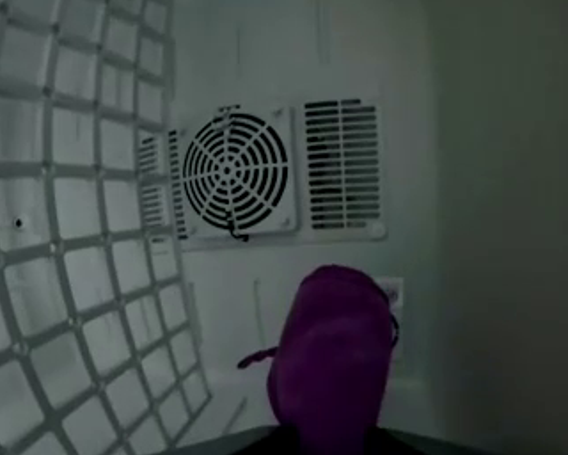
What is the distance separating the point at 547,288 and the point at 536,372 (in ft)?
0.092

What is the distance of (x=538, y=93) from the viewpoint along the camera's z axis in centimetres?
6.3

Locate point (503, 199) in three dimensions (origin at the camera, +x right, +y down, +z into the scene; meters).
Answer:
(0.086, -0.016, 0.088)

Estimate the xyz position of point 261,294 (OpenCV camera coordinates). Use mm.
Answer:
(-18, 51, 206)

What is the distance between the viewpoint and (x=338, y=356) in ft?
0.306

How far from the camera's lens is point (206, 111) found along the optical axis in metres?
0.207

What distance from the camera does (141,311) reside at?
23.4 cm

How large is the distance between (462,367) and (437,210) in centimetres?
10.3

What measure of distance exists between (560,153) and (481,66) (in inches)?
2.80

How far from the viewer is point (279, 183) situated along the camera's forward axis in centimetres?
18.8

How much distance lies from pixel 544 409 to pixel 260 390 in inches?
7.94

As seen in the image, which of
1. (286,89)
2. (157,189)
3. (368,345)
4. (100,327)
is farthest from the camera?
(100,327)

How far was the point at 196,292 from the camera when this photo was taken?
0.726 feet

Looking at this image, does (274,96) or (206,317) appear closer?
(274,96)

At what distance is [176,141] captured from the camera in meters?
0.211

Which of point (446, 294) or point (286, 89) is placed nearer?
point (446, 294)

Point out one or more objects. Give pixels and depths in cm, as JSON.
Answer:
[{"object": "purple cloth", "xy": [332, 343], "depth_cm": 9.6}]

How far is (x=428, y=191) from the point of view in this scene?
16.7cm
